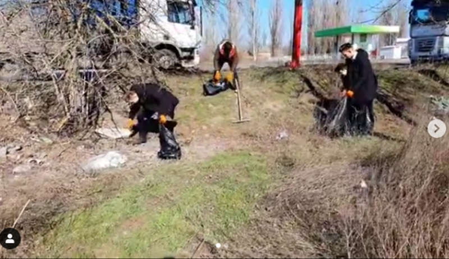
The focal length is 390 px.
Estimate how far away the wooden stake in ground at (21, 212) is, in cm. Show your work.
Edge pixels: (29, 199), (12, 227)
True span ≈ 29.3 cm
Span in pixels = √((29 - 12)² + (227 - 199)²) = 33 px
Distance = focal length · true span / span in pixels = 390 · 29.3 / 33 = 346.3 cm
